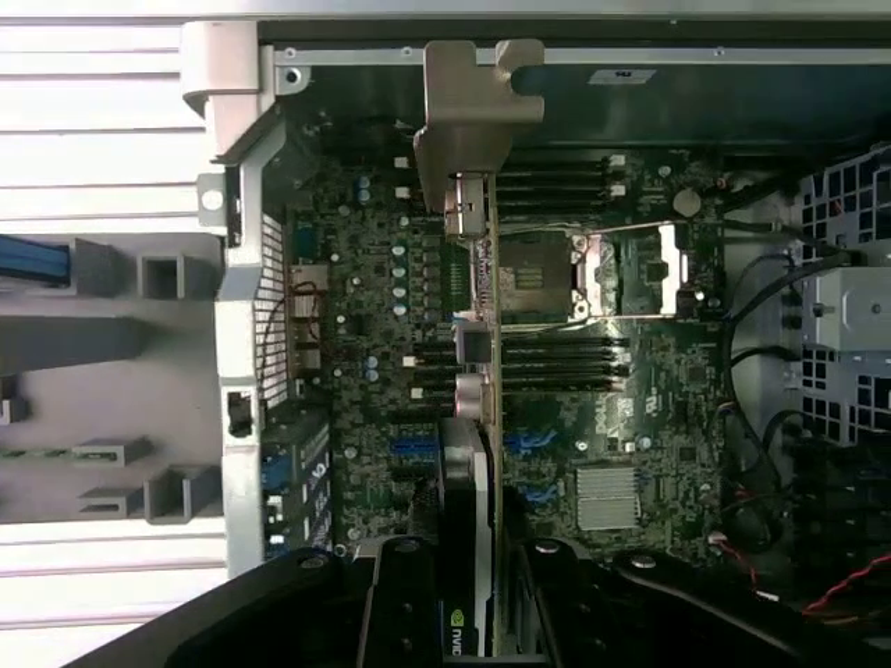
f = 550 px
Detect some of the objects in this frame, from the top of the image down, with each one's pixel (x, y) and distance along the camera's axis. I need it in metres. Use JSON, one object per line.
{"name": "black cable", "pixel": [748, 195], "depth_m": 0.402}
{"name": "black cable", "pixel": [824, 248], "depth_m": 0.376}
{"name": "open metal computer case", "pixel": [645, 255], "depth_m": 0.392}
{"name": "black cable", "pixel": [836, 260], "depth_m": 0.323}
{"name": "green motherboard", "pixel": [611, 283], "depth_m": 0.390}
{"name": "black cable", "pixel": [776, 351], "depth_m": 0.406}
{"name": "black cable", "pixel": [773, 426], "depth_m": 0.380}
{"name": "black cable", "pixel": [763, 457], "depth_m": 0.381}

